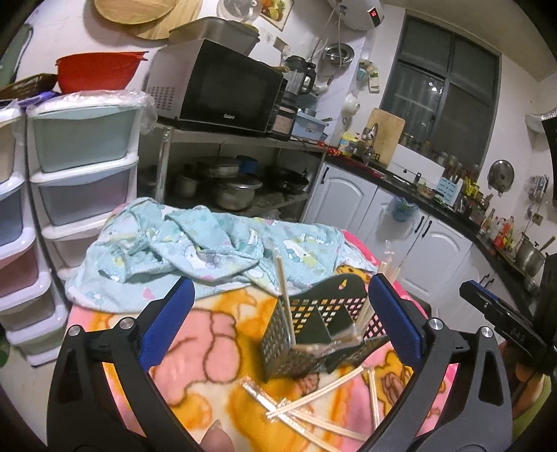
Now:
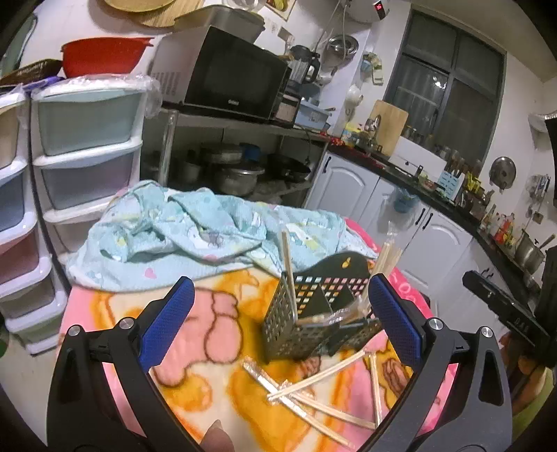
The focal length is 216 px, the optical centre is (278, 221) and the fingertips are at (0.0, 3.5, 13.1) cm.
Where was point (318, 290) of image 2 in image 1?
[315, 311]
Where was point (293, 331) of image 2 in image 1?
[290, 354]
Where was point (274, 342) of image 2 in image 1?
[273, 362]
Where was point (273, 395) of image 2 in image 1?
[272, 413]
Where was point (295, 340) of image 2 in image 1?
[293, 361]
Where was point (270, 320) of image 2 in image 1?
[268, 339]
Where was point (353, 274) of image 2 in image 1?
[350, 295]
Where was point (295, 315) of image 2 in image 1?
[292, 339]
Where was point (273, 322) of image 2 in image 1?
[271, 342]
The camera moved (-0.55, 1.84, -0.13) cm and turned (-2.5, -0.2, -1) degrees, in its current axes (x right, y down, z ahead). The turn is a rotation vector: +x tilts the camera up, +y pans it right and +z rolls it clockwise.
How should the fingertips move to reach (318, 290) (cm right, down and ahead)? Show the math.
Match in image 1: (315, 311)
Lens distortion: too large to triangulate
Estimated depth ≈ 28.4 cm
Right of the camera ≈ 5.5 cm
Down from the camera ≈ 9.5 cm
Offset = (right, down, depth) - fingertips = (5.5, 9.5, 28.4) - (0.0, 3.5, 13.1) = (5.5, 6.0, 15.3) cm
If I closed now, would that point be between the fingertips? no
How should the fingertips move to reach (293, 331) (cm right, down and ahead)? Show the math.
Match in image 1: (290, 354)
Lens distortion: too large to triangulate
Estimated depth ≈ 21.4 cm
Right of the camera ≈ 1.7 cm
Down from the camera ≈ 12.0 cm
Offset = (right, down, depth) - fingertips = (1.7, 12.0, 21.4) - (0.0, 3.5, 13.1) = (1.7, 8.5, 8.3) cm
If I closed now, would that point be between the fingertips? no
